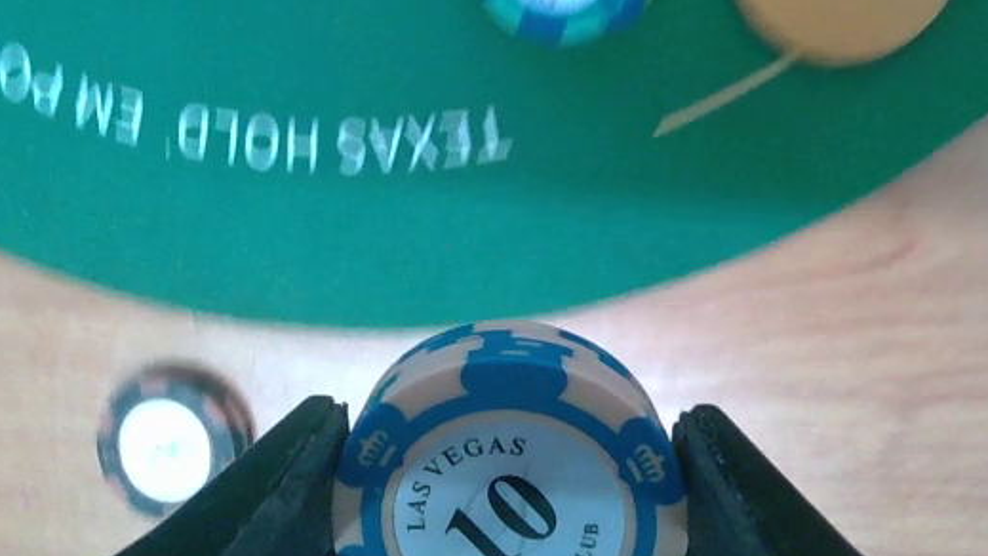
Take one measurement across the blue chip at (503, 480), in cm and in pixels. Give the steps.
True size ≈ 3.3 cm
Opposite edges: (337, 480), (682, 480)
Apparent size = 682 − 337 = 345 px
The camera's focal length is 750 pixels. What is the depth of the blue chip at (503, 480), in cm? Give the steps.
Depth = focal length × true size / apparent size = 750 × 3.3 / 345 = 7.2 cm
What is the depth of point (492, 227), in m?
0.186
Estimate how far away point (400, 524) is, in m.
0.071
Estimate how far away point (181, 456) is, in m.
0.196
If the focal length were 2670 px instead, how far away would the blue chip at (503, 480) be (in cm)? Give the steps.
Depth = focal length × true size / apparent size = 2670 × 3.3 / 345 = 25.5 cm
